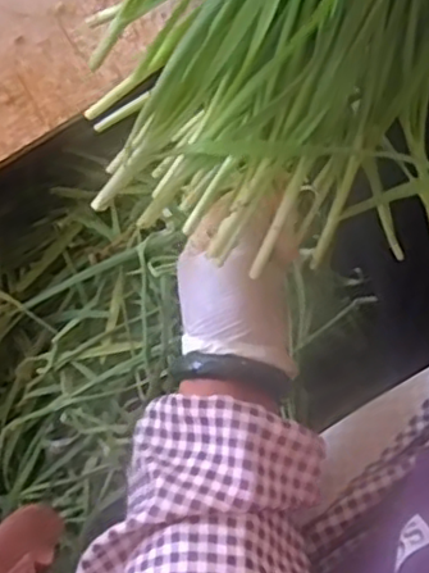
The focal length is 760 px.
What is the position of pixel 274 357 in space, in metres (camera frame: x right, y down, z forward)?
(0.035, 0.041, 0.449)

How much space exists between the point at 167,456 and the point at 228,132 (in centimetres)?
17.4

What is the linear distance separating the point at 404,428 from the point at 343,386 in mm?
174

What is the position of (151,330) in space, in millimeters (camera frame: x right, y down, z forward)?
(-51, 35, 630)

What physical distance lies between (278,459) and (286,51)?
0.680ft

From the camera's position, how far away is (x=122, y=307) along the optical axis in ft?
2.104

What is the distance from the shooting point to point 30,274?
2.311 feet

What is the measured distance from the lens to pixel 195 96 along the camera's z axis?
38.1 cm

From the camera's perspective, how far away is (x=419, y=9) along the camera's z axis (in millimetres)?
355

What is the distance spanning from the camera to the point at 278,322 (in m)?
0.466

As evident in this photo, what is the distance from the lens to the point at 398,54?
0.372 m

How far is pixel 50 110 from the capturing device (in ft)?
2.131

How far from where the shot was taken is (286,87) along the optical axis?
1.198 feet

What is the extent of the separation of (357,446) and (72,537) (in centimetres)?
31.0

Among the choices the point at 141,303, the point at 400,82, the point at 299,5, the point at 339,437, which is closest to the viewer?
the point at 299,5

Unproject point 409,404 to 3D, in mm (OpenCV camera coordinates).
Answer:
(123, 74, 489)

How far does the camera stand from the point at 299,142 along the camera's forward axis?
37.9 cm

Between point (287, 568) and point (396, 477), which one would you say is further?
point (396, 477)

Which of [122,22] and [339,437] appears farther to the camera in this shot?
[339,437]

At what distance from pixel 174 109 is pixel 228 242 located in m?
0.078

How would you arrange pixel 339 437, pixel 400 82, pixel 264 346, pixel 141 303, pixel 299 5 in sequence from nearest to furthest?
1. pixel 299 5
2. pixel 400 82
3. pixel 264 346
4. pixel 339 437
5. pixel 141 303

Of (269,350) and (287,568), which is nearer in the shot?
(287,568)

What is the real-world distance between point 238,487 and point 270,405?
7.0cm
